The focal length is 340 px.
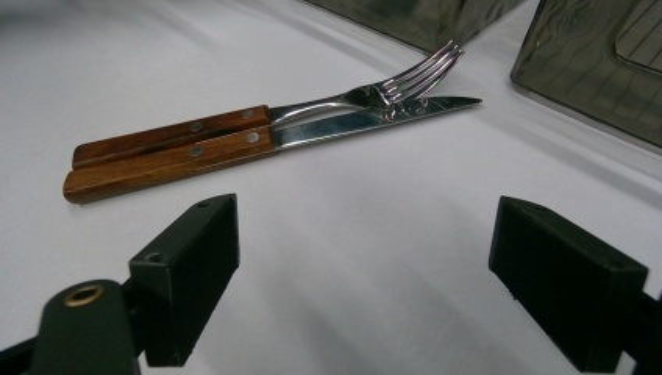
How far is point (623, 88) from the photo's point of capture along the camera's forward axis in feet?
0.477

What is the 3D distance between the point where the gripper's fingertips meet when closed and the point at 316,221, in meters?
0.033

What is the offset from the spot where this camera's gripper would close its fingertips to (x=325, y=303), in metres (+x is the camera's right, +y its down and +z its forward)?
(-0.011, 0.033, 0.008)

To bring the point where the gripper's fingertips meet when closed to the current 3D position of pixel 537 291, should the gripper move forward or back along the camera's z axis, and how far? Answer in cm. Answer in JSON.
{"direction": "back", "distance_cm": 3.4}

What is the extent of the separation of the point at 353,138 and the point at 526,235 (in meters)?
0.101

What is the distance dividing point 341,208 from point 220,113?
93 millimetres

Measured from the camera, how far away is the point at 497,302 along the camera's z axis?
0.116 meters

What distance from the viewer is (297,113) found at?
0.176m

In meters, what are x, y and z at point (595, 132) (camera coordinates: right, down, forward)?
(0.127, -0.027, 0.160)

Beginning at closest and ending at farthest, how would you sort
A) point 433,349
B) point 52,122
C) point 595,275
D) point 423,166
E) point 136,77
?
point 595,275
point 433,349
point 423,166
point 52,122
point 136,77

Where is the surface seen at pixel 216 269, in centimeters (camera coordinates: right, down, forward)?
(-2.6, 1.9, 7.9)

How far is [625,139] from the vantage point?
0.510 feet

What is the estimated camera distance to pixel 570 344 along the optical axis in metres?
0.070

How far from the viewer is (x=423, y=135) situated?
166 mm

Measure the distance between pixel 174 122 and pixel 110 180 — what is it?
0.166ft

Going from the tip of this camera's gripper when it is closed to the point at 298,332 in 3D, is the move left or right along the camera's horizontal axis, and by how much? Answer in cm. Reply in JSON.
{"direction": "left", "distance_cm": 2.0}

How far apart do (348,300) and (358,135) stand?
0.272 ft

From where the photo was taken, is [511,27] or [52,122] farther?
[511,27]

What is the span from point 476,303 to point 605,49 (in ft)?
0.397

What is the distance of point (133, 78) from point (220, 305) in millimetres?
170

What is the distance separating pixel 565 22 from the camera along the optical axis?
14.7 cm

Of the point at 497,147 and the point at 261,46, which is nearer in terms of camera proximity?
the point at 497,147

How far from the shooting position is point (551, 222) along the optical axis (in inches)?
3.05

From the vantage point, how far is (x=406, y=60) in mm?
203

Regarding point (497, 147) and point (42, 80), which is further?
point (42, 80)

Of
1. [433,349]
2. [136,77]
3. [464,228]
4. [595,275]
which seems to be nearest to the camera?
[595,275]

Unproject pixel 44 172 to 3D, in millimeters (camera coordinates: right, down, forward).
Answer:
(-145, -8, 171)
